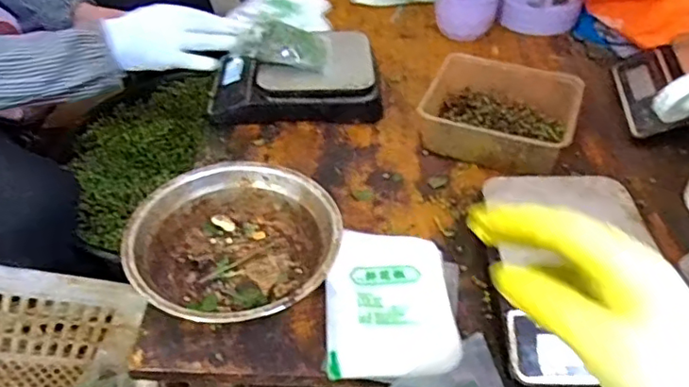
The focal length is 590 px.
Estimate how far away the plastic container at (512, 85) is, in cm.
70.9
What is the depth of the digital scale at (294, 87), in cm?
76.6
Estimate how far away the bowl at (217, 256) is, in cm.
55.2
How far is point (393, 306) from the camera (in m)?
0.533
